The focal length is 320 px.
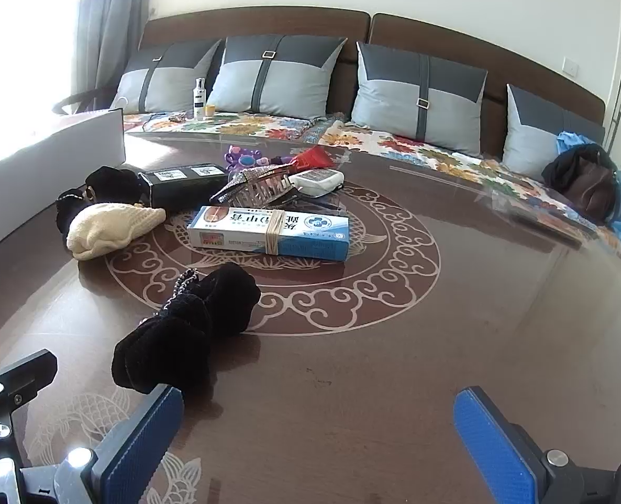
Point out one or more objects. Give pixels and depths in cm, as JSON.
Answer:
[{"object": "toothpaste box", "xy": [269, 231], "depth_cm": 27.4}, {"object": "black cloth", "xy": [191, 333], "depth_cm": 14.8}]

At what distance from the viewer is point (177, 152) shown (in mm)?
546

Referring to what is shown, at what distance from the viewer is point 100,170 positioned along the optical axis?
30.2 cm

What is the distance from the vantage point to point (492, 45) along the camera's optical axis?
3.711 ft

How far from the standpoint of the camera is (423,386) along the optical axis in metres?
0.18

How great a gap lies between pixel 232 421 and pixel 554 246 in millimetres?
509

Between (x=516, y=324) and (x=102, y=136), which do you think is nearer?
(x=516, y=324)

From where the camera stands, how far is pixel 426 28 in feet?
3.88

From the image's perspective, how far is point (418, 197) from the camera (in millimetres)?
456

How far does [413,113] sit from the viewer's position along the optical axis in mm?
1182

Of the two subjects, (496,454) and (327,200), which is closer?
(496,454)

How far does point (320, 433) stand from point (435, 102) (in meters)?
1.34

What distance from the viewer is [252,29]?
1341 mm

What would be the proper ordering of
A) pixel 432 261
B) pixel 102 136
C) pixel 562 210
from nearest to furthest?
pixel 432 261
pixel 102 136
pixel 562 210

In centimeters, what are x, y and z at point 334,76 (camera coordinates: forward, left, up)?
(132.0, -10.3, 80.8)

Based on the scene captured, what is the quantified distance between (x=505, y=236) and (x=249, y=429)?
16.22 inches

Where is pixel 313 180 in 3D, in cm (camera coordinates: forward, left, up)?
(38.9, -0.3, 8.7)

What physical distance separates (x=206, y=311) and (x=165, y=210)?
0.19 metres
